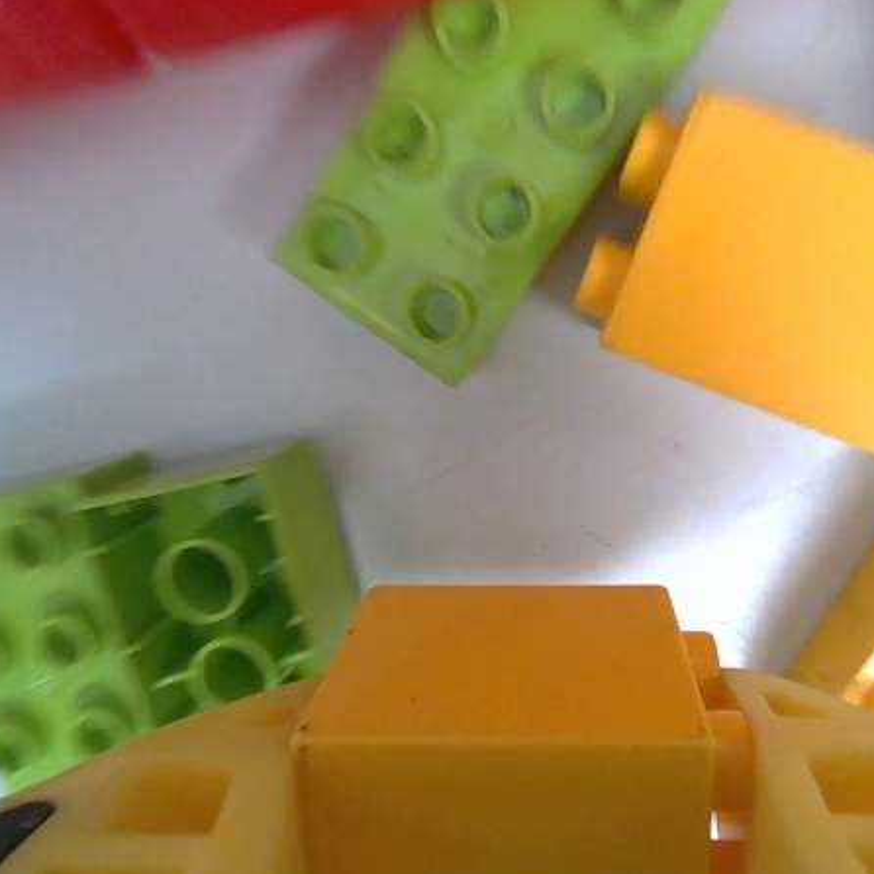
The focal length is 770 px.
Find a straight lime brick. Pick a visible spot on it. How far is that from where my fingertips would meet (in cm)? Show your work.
Where the fingertips would meet: at (531, 716), depth ≈ 9.4 cm
Straight lime brick: at (514, 93), depth ≈ 9.9 cm
Forward = object depth - fingertip depth = 9.9 - 9.4 = 0.5 cm
Right of the fingertips ≈ -0.2 cm
Down from the fingertips ≈ -7.8 cm
Total distance = sqrt(forward^2 + right^2 + down^2) = sqrt(0.5^2 + (-0.2)^2 + (-7.8)^2) = 7.8 cm
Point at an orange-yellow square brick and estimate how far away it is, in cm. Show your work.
Position in the image: (802, 273)
Edges: (741, 398), (840, 140)
Span in pixels = sqrt((840 - 741)^2 + (398 - 140)^2) = 276 px
Physical span ≈ 3.1 cm
Depth = focal length * physical span / span in pixels = 770 * 3.1 / 276 = 8.6 cm
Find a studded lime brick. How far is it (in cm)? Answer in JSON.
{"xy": [114, 602], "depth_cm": 11.6}
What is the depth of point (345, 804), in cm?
6.3
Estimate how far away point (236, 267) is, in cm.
12.6
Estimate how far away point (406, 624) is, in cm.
8.7
